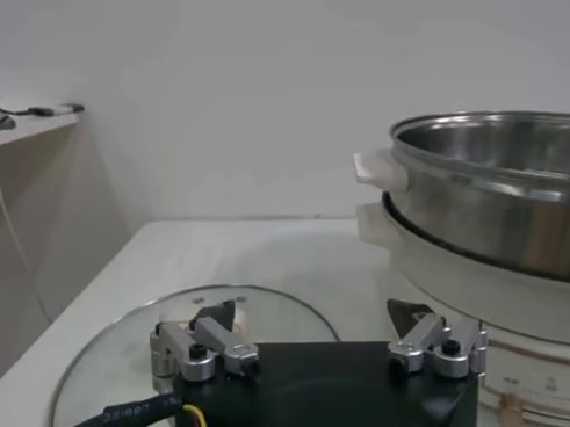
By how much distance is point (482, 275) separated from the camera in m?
0.288

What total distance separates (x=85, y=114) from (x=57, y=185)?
15.8 centimetres

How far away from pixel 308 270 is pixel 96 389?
0.991 ft

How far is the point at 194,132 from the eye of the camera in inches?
26.96

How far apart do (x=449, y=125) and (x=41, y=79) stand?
67.0 cm

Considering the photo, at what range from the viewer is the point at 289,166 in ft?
2.283

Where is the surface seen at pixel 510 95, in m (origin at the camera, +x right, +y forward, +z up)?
(0.372, 0.619, 0.194)

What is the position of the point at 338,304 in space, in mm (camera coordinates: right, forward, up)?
(68, 484, -116)

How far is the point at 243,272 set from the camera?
0.564 meters

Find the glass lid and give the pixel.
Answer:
(128, 360)

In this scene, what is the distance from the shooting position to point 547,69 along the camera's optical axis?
0.599 meters

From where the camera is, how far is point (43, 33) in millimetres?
638

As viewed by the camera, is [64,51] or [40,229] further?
[40,229]

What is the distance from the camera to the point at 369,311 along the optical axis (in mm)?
469

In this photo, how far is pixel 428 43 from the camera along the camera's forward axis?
59.8 centimetres

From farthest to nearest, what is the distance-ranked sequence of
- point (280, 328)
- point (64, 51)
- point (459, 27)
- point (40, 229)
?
point (40, 229) > point (64, 51) > point (459, 27) > point (280, 328)

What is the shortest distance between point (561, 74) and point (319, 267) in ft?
1.631

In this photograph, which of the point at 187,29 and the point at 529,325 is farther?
the point at 187,29
